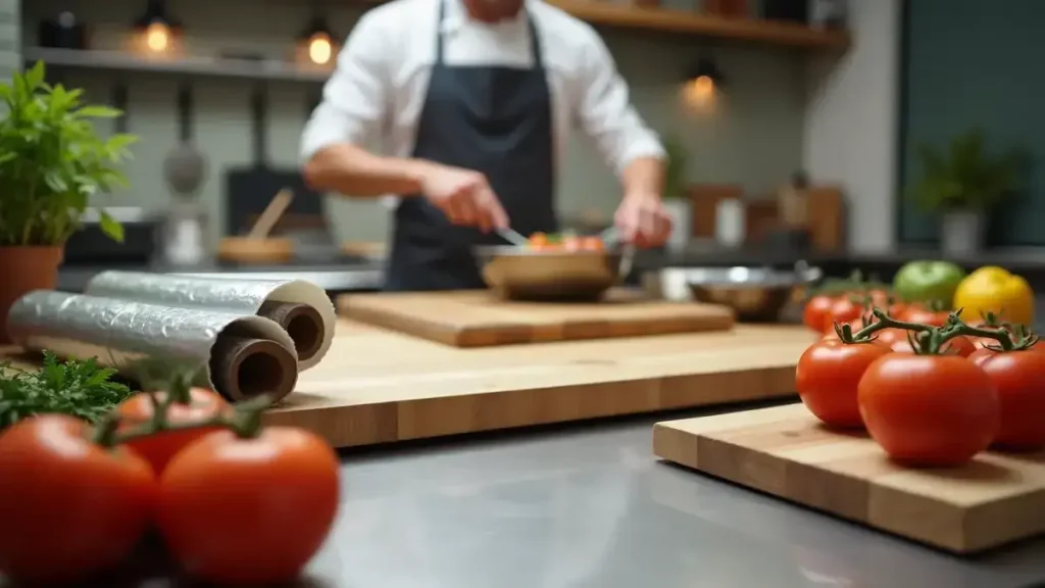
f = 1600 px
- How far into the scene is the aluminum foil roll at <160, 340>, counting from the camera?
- 132 cm
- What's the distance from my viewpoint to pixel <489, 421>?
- 141 cm
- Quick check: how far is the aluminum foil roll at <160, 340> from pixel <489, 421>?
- 29 cm
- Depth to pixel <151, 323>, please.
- 134 cm
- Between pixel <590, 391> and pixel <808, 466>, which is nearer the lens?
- pixel <808, 466>
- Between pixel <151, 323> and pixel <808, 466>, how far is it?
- 55 cm
